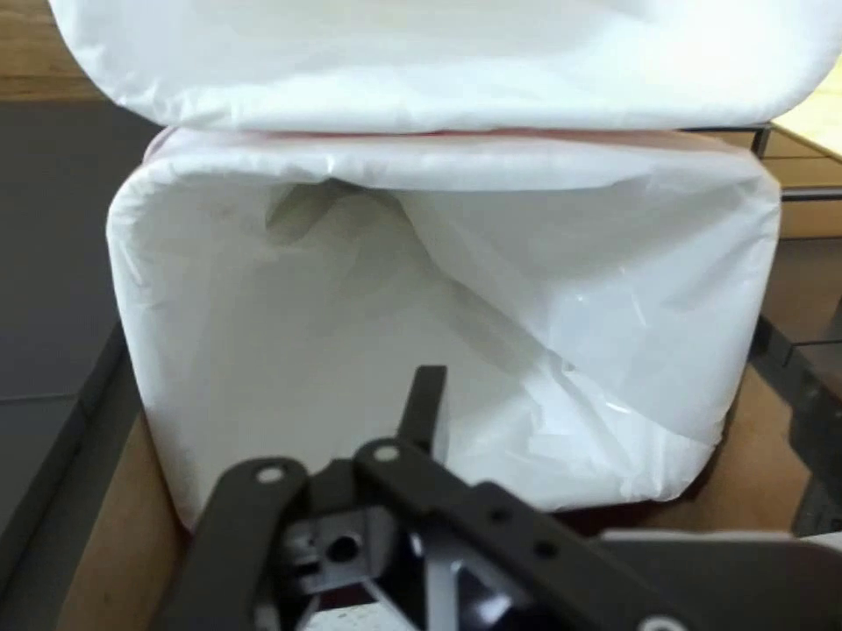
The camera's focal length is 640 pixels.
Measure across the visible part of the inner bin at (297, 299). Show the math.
Physical size ≈ 36.6 cm
Edges: (125, 327), (751, 330)
Size in pixels = √((751 − 125)² + (330 − 327)²) = 626 px
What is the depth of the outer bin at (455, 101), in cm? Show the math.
Physical size ≈ 35.9 cm
Edges: (82, 66), (831, 66)
Size in pixels = 831 − 82 = 749 px
Distance from the camera = focal length × physical size / size in pixels = 640 × 35.9 / 749 = 30.7 cm
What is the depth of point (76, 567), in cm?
26.1
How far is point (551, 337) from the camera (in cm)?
50.7
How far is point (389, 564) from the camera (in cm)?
11.6
